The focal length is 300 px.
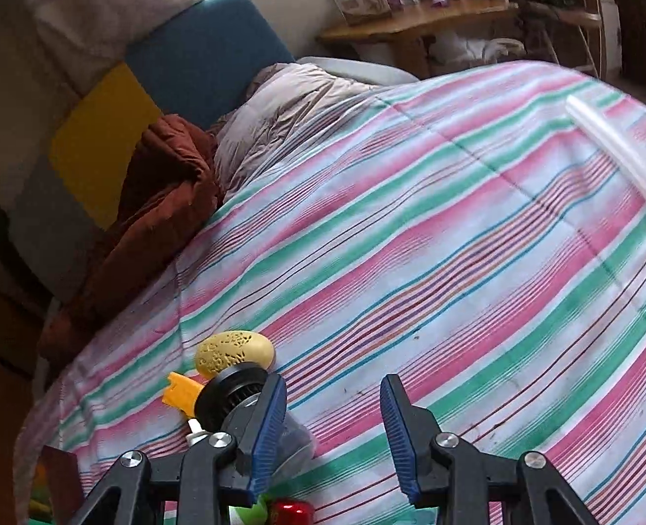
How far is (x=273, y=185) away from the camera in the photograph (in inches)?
13.71

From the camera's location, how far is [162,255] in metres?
0.345

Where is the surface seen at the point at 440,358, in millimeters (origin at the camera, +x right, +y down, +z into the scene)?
(70, 56, 163)

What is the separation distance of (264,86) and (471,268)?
1.996 ft

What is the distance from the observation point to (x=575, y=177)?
18.5cm

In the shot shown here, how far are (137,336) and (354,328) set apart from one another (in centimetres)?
27.6

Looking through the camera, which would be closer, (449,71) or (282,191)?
(282,191)

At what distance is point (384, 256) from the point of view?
0.224 meters

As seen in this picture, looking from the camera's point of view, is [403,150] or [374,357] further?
[403,150]

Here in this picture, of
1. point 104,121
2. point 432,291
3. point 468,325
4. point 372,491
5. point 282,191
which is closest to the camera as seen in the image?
point 372,491

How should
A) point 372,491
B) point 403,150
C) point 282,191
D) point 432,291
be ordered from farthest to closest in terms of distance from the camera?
point 282,191 > point 403,150 > point 432,291 > point 372,491

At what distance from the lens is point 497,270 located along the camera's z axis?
17.9cm

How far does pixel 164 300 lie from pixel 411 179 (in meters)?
0.297

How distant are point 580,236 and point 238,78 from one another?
0.838 m

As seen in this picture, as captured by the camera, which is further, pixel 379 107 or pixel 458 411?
pixel 379 107

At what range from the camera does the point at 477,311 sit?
0.170m

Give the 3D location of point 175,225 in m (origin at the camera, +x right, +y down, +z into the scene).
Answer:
(-0.169, -0.047, 0.319)

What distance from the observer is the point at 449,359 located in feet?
0.527

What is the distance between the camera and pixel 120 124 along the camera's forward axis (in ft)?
2.118

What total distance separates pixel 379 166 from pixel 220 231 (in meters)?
0.194

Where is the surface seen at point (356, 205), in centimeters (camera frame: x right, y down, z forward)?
(3.0, -5.2, 27.1)

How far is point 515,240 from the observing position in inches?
7.27

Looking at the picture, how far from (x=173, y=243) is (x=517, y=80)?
0.501m
